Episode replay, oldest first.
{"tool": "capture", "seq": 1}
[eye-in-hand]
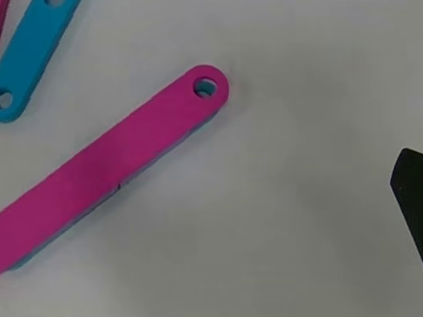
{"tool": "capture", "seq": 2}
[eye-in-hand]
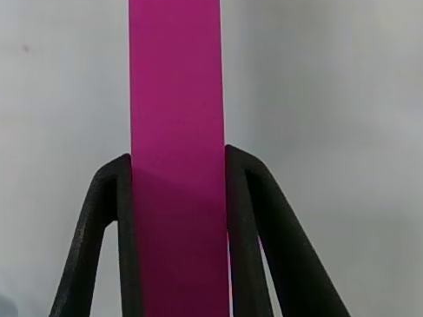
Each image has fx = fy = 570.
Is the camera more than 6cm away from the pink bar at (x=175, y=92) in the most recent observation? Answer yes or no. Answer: yes
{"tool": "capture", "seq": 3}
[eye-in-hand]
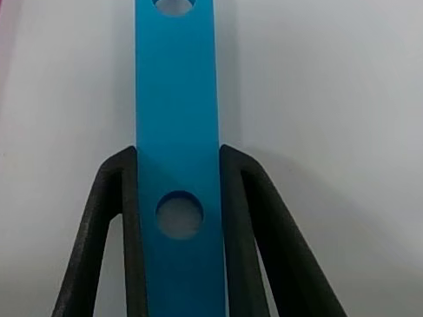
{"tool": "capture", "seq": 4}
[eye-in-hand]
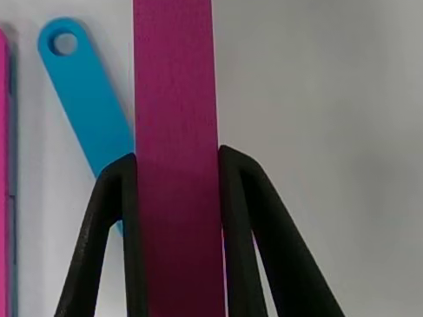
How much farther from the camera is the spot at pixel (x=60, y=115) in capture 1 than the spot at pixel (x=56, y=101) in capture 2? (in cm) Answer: 7.2cm
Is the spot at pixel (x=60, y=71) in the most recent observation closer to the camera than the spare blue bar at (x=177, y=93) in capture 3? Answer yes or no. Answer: no
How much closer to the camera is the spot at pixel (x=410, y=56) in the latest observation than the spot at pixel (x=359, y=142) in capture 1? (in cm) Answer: 3.5cm
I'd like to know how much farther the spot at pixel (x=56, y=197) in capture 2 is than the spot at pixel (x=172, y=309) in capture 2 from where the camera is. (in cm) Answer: 4.0cm
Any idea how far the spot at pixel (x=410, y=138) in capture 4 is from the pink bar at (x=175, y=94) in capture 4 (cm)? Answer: 10.1cm
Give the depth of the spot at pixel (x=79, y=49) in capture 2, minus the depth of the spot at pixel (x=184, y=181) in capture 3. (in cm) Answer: 4.9cm
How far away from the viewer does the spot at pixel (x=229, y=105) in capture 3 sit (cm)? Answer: 12.5cm
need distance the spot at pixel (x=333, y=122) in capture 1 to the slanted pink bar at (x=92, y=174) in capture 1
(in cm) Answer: 10.0cm
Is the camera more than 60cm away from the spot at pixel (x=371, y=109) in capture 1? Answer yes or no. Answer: no
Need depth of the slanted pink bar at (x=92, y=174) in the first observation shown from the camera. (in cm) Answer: 21.8cm
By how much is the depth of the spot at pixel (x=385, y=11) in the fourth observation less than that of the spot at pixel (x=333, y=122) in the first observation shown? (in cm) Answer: 3.6cm
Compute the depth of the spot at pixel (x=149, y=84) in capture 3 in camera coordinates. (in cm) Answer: 12.4cm
